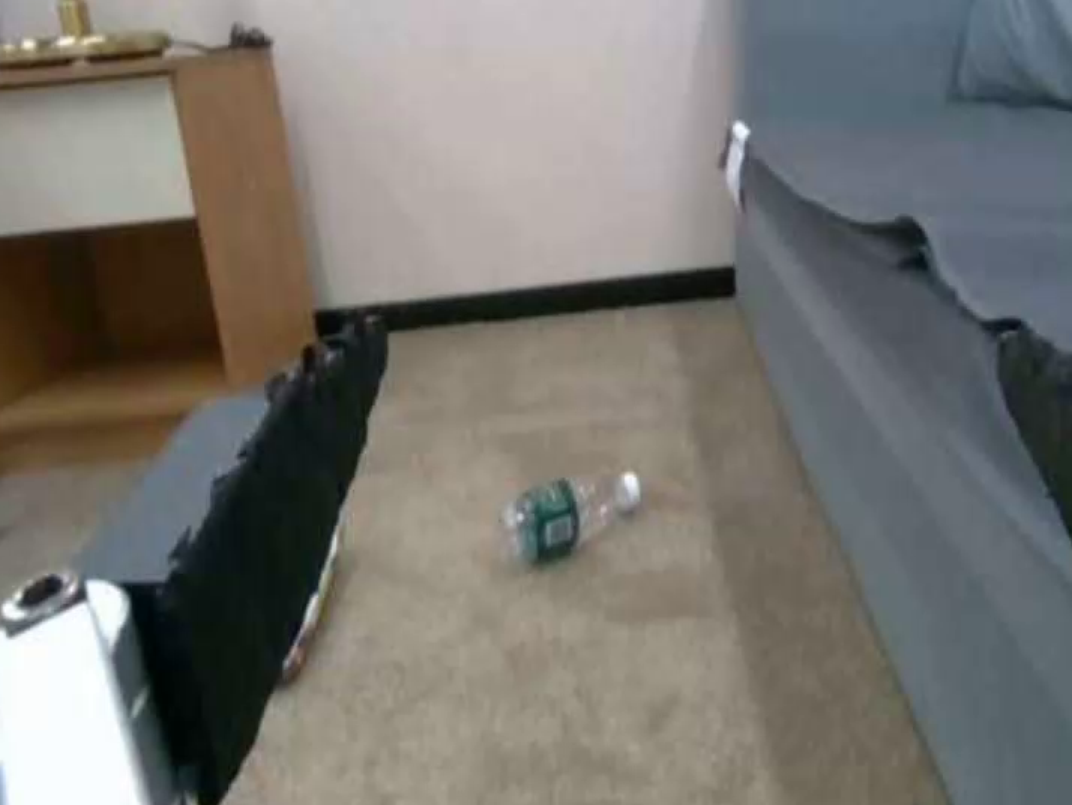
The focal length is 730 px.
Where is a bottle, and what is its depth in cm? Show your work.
Position in the image: (557, 515)
Edge pixels: (511, 537), (640, 488)
Size in pixels = sqrt((640 - 511)^2 + (537 - 488)^2) = 138 px
Actual size ≈ 16.9 cm
Distance from the camera = focal length * actual size / size in pixels = 730 * 16.9 / 138 = 89.4 cm
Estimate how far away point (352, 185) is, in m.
1.410
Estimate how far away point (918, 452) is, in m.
0.507
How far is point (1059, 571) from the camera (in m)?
0.339
